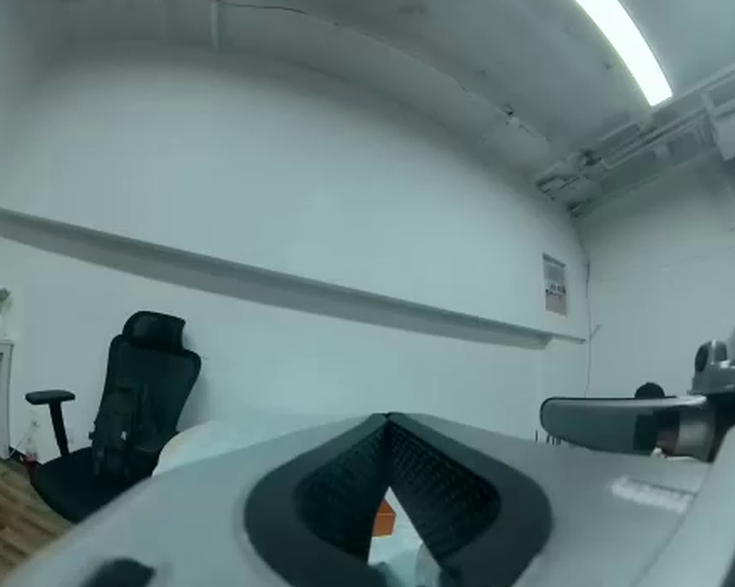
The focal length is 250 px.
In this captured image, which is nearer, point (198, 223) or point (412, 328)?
point (198, 223)

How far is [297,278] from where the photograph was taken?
1.320 meters

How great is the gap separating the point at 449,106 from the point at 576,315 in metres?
2.363

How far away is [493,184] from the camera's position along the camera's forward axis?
1974 millimetres

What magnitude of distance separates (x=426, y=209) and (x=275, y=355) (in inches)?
51.81

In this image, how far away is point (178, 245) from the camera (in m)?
1.085

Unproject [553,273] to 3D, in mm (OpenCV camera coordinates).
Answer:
(1823, -201, 2134)

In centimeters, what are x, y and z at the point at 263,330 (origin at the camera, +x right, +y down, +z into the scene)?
(-56.1, 19.9, 130.8)

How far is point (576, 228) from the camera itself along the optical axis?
2.504m

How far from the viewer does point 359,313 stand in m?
1.513

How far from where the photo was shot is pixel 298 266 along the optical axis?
1.283 meters

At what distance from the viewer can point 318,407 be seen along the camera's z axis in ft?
4.367

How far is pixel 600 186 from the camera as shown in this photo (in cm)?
201.4

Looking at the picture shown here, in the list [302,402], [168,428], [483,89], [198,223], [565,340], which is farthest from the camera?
[565,340]

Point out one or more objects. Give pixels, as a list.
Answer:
- orange box (380, 515)

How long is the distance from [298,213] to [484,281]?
133.3cm

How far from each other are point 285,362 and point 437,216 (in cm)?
134.9

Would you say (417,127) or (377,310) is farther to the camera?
(417,127)
